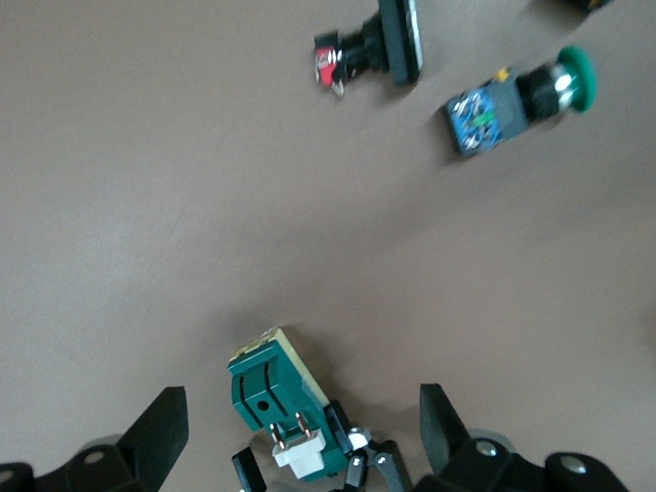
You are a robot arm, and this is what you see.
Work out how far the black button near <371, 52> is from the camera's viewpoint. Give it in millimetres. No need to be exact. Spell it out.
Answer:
two hundred twenty-seven millimetres
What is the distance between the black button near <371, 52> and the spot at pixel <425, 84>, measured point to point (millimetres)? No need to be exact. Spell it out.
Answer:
forty-five millimetres
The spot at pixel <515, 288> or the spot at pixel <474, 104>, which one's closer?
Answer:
the spot at pixel <474, 104>
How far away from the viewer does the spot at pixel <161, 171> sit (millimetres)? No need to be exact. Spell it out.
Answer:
two hundred eighty-two millimetres
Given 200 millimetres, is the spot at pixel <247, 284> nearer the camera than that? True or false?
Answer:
false
